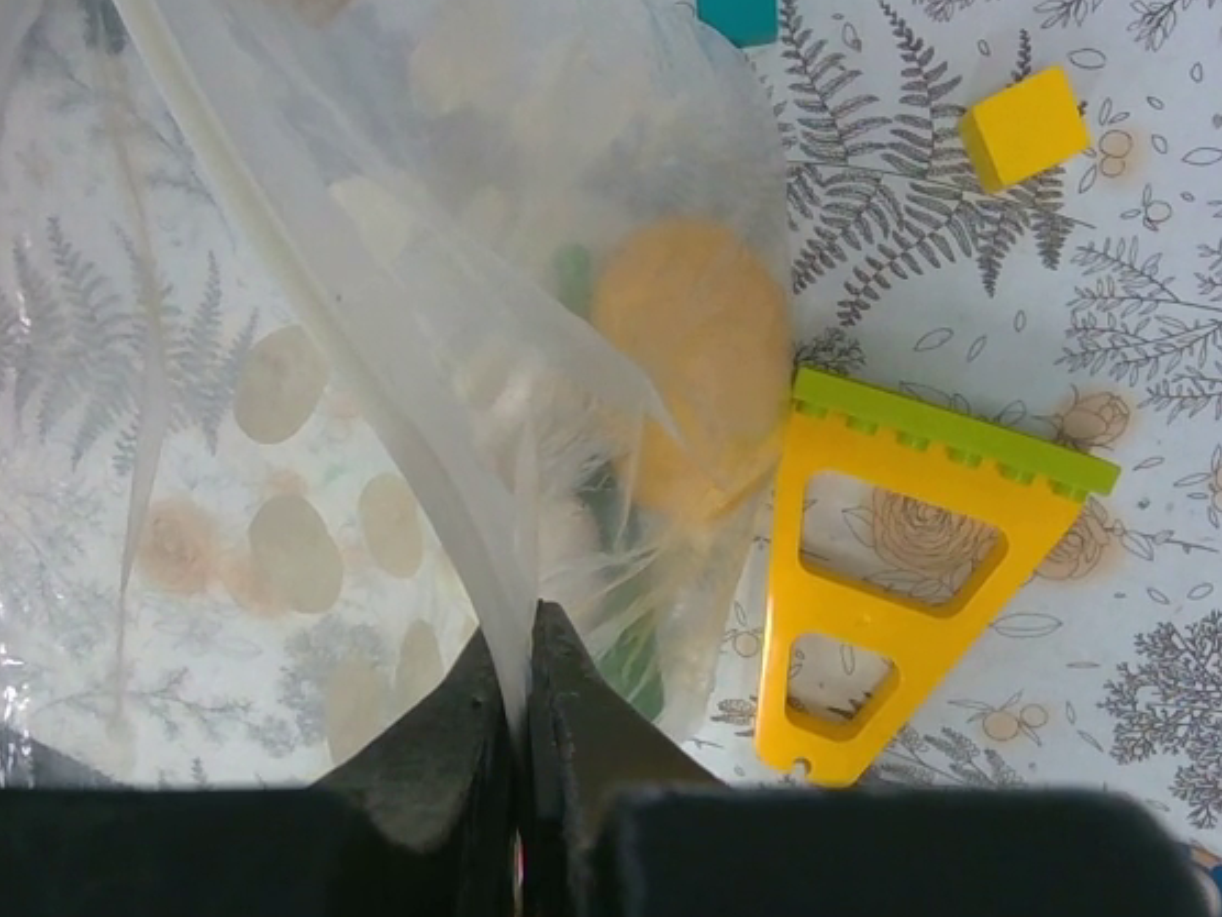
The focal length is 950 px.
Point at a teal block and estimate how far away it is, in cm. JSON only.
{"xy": [732, 9], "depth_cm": 29.5}
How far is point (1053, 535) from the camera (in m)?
0.296
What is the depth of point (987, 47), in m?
0.290
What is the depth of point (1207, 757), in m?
0.311
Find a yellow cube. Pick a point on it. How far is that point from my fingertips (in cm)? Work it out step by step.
Where the fingertips would meet: at (526, 620), depth ≈ 14.9 cm
Yellow cube: at (1025, 135), depth ≈ 26.9 cm
Ahead = object depth - fingertip depth = 26.9 - 14.9 = 12.0 cm
Right of the fingertips ≈ 14.2 cm
Down from the fingertips ≈ -12.4 cm
Distance = √(ahead² + right² + down²) = √(12.0² + 14.2² + (-12.4)²) = 22.3 cm
